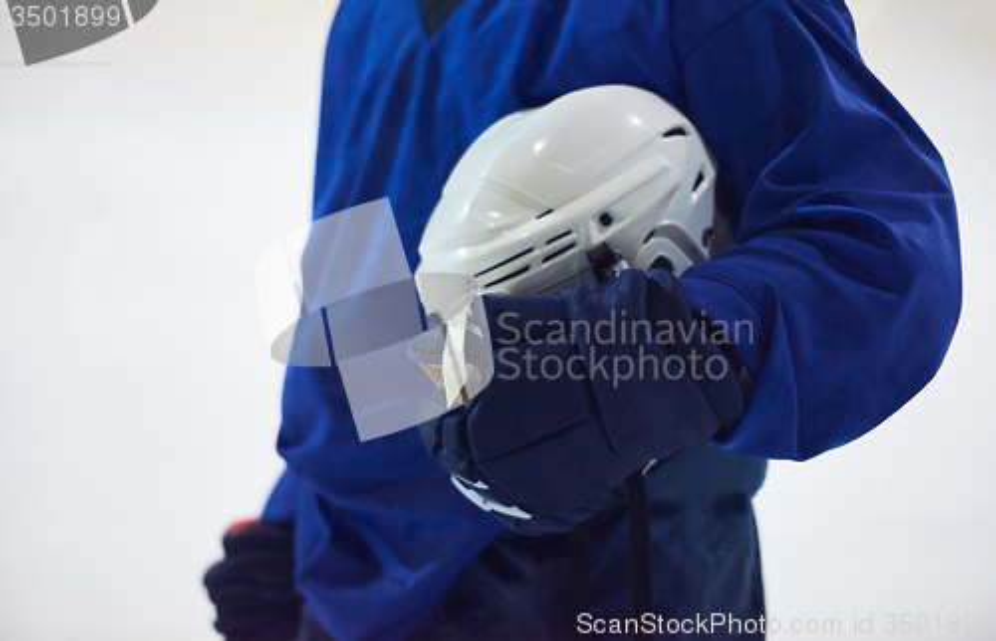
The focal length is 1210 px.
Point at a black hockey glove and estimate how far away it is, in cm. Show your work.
Location: (584, 397)
Opposite edges: (457, 480), (704, 325)
Apparent size = √((704 - 457)² + (480 - 325)²) = 292 px
True size ≈ 23.3 cm
Depth = focal length × true size / apparent size = 1210 × 23.3 / 292 = 96.6 cm
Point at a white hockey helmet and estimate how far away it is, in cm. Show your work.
Location: (576, 194)
Opposite edges: (425, 237), (708, 158)
Apparent size = √((708 - 425)² + (237 - 158)²) = 294 px
True size ≈ 27.8 cm
Depth = focal length × true size / apparent size = 1210 × 27.8 / 294 = 114.4 cm
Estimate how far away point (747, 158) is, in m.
1.160
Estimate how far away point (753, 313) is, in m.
0.980
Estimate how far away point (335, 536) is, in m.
1.399
